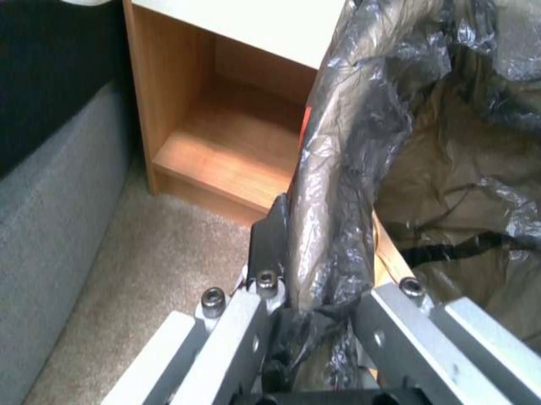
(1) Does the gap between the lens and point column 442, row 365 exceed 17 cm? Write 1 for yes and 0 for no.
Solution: 0
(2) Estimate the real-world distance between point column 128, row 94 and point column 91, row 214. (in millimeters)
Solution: 158 mm or so.
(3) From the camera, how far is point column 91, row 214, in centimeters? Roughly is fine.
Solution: I'd say 39 cm.
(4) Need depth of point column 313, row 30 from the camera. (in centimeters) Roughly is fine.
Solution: Its depth is about 28 cm.
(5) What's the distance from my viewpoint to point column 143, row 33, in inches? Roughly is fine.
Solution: Estimated at 14 in.
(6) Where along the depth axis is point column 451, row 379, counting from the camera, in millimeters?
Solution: It's 64 mm away.
